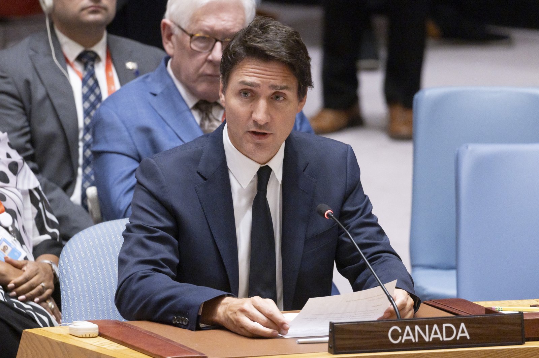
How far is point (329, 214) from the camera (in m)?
7.010
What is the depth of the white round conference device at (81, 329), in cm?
686.9
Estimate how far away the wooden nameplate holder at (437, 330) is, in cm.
679.1
